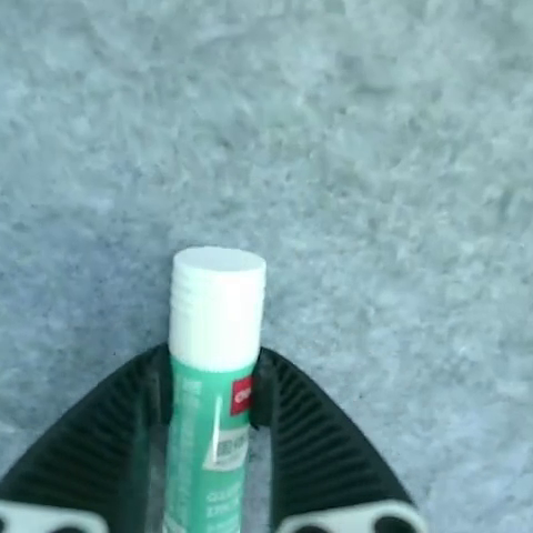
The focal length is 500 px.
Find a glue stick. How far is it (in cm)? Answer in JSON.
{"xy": [217, 334], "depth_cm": 10.4}
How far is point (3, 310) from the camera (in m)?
0.120
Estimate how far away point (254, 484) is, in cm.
13.6
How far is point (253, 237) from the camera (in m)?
0.113
